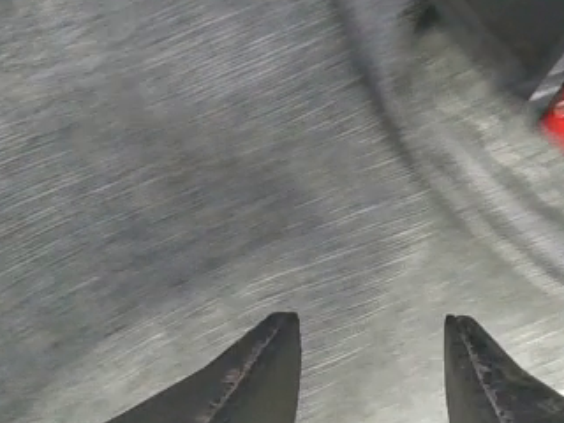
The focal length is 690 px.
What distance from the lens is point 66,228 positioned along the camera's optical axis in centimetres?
15.5

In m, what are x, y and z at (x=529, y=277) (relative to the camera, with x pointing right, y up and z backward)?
(0.082, -0.022, -0.218)

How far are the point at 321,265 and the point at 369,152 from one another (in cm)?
3.2

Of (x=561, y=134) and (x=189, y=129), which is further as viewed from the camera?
(x=189, y=129)

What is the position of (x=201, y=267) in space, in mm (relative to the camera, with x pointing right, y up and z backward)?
(-19, -14, -170)

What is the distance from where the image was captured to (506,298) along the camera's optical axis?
219mm

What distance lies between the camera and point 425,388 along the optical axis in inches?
8.48

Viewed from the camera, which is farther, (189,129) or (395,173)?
(395,173)

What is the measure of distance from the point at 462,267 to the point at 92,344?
0.108 m

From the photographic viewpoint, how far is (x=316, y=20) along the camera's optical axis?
0.164m

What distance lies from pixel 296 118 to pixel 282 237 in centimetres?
3.0

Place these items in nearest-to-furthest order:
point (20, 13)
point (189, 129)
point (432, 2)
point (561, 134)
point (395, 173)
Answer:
1. point (561, 134)
2. point (432, 2)
3. point (20, 13)
4. point (189, 129)
5. point (395, 173)

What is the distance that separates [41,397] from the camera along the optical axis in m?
0.164

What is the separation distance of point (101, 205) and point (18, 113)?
0.024 metres

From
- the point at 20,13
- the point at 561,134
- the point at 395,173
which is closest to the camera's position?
the point at 561,134

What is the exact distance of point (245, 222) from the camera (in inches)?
6.76

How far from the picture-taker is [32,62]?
5.60 inches

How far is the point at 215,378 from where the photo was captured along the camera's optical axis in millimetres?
112

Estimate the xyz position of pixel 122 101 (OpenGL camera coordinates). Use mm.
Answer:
(-32, 23, -151)

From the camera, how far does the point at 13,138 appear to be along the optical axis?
14.5cm

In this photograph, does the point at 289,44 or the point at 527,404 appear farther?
the point at 289,44

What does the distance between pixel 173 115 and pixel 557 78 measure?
0.309 ft
